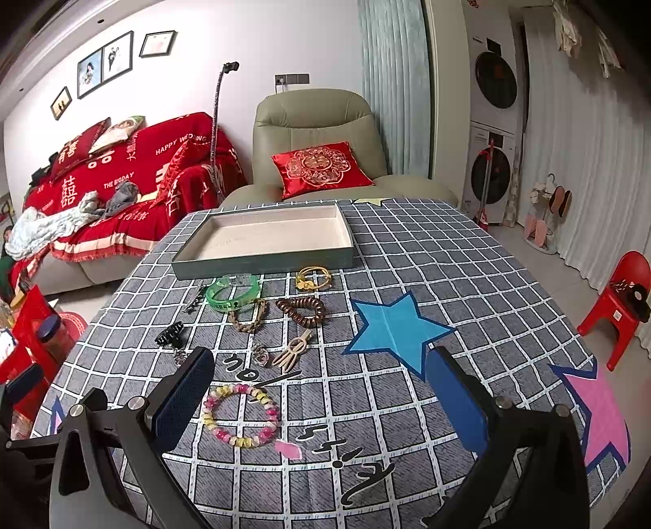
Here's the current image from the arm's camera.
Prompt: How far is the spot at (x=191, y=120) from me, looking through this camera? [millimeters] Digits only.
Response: 1315

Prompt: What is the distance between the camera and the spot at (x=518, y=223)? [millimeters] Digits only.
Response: 1877

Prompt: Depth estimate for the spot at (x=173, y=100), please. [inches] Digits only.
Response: 52.3

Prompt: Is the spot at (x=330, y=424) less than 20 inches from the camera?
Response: Yes.

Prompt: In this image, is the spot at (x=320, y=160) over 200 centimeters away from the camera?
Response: No.

